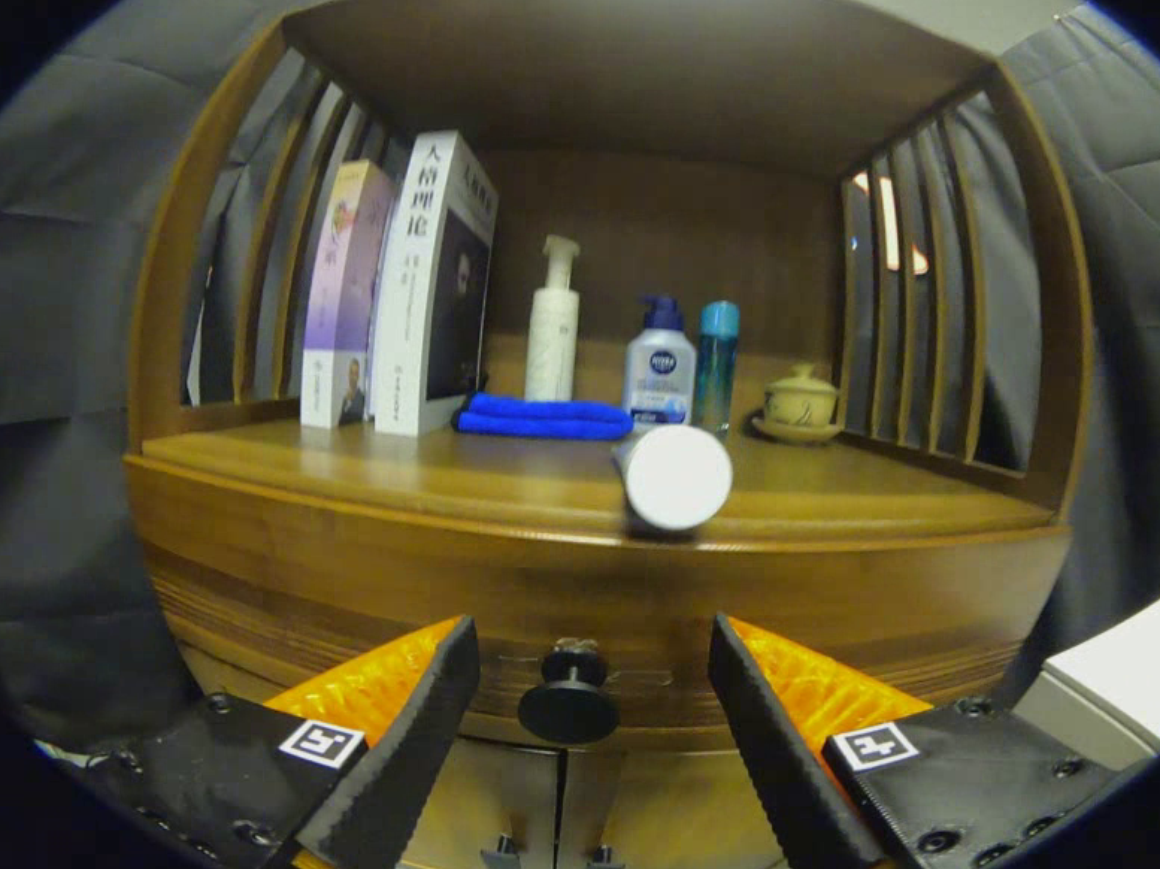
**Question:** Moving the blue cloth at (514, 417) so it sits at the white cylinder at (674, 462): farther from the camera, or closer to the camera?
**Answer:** Closer.

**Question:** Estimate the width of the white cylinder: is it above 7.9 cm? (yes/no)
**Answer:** No.

